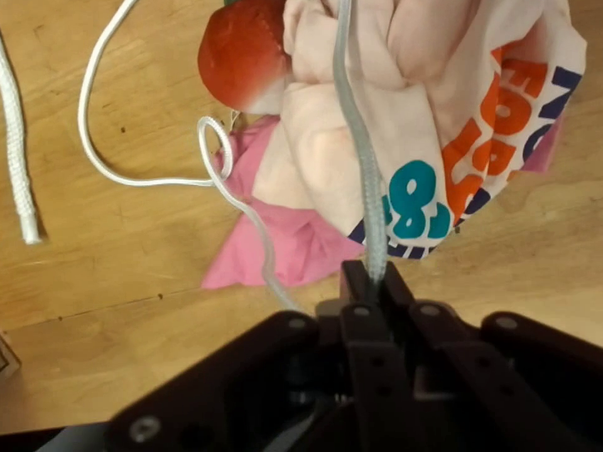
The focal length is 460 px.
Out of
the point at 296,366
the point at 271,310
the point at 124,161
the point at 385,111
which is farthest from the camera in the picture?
the point at 271,310

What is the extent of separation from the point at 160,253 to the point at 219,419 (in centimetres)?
37.8

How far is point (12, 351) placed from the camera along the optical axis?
0.545 meters

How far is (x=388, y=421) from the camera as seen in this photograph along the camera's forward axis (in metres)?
0.079

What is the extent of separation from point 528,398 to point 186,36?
1.164 feet

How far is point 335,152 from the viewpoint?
27.8 centimetres

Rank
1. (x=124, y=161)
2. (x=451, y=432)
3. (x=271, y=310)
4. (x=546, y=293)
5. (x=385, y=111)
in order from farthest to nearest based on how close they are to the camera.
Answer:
(x=271, y=310)
(x=124, y=161)
(x=546, y=293)
(x=385, y=111)
(x=451, y=432)

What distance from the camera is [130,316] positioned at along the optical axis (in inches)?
19.17

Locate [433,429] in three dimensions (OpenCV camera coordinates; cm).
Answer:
(2.5, 3.8, 8.7)

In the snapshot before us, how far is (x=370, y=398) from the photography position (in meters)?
0.086

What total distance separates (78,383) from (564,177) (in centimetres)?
55.3

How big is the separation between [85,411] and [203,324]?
229 millimetres

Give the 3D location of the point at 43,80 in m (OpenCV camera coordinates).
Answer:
(-0.227, -0.128, 0.398)

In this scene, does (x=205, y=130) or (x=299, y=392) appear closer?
(x=299, y=392)

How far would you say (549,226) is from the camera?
36.7 centimetres

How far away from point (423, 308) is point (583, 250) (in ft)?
0.998

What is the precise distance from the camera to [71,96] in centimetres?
39.9

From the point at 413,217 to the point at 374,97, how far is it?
78mm

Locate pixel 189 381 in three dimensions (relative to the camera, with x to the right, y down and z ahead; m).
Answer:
(-0.024, 0.033, 0.096)

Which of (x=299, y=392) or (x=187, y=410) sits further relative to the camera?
(x=299, y=392)

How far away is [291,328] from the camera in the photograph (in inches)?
4.62

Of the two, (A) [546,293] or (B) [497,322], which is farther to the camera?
(A) [546,293]

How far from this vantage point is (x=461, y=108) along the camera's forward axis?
286mm
